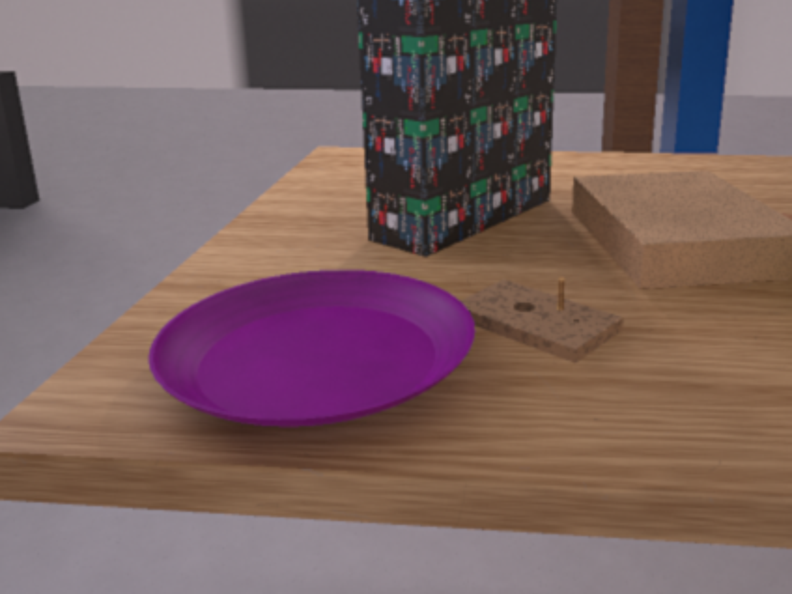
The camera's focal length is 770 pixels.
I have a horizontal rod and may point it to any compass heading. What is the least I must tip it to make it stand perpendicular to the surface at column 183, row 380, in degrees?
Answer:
56
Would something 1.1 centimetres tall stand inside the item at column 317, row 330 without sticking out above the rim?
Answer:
Yes
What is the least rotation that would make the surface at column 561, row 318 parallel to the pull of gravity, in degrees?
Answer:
89
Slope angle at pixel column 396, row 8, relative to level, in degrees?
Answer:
90
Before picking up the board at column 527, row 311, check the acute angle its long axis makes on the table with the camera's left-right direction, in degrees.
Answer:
45
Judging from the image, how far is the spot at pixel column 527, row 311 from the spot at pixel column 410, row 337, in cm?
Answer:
8.8
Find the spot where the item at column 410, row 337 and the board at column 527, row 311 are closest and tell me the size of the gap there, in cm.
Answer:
1.2
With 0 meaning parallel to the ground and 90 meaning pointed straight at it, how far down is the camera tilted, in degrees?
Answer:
25
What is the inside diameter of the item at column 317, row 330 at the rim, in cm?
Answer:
18.5
